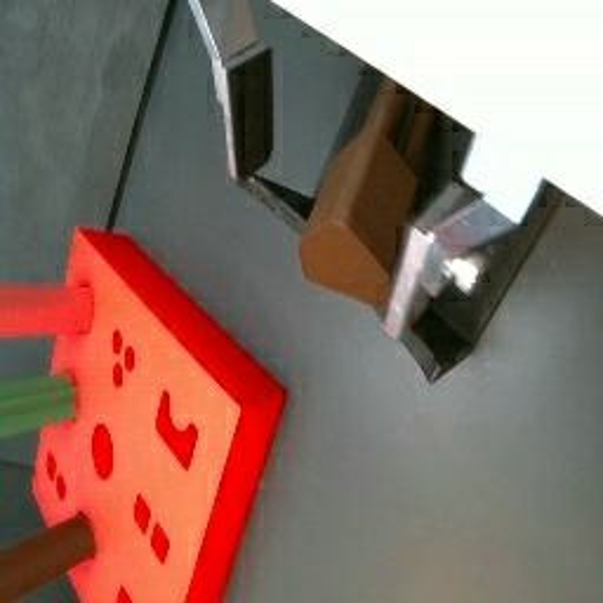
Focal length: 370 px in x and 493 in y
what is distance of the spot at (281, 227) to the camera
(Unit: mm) 266 millimeters.
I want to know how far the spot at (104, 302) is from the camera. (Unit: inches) 12.1 inches.
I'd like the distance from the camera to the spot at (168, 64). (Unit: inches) Approximately 13.3 inches.
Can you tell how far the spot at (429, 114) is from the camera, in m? Its depth is about 0.183 meters.
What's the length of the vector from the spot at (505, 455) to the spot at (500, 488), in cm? Somewhere around 1.3 centimeters.
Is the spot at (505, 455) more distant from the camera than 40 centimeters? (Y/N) N
